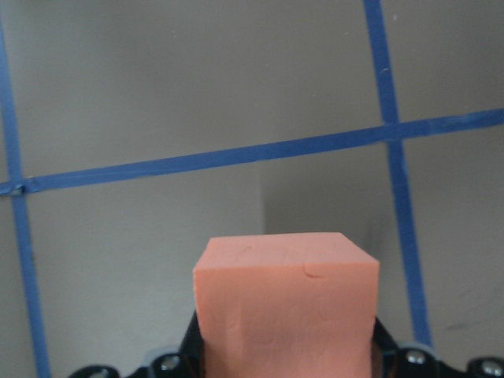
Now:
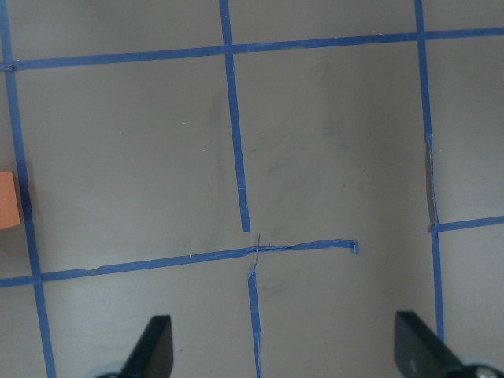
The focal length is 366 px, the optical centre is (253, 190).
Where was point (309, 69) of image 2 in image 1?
out of view
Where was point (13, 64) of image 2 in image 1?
[24, 184]
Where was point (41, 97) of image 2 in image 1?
[66, 236]
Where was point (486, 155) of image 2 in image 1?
out of view
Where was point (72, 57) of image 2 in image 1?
[115, 166]
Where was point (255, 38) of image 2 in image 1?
[447, 106]
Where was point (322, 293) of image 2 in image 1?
out of view
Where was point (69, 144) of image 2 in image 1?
[111, 316]
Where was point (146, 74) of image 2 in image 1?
[238, 188]
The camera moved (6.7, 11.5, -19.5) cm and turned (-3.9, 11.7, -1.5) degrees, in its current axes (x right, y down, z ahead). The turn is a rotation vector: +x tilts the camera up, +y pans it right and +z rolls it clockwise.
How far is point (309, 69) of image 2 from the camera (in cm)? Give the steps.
Same point in image 1: out of view, so can't triangulate
Depth by eye: about 43.3 cm
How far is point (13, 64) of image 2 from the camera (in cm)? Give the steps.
Same point in image 1: (24, 184)
Lens distortion: small
With the camera's turn undone = (24, 184) rotated by (3.9, -11.7, 1.5) degrees = (-98, 148)
Disparity in x = -98 - 13 = -111 px
Pixels from centre = -98 - 253 = -351 px
Depth = (focal length * move right - pixels from centre * move ahead) / disparity = (366 * 6.7 - (-351) * (-19.5)) / (-111) = (2452.2 - 6844.5) / (-111) = -4392.3 / (-111) = 39.6 cm
